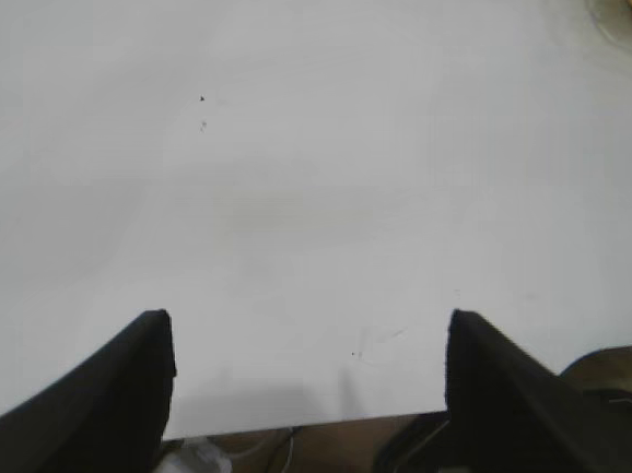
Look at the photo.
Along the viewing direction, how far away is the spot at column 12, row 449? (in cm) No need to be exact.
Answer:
7 cm.
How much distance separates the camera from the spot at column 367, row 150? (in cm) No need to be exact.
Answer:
37 cm.
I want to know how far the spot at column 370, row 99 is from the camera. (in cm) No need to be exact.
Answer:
38 cm.
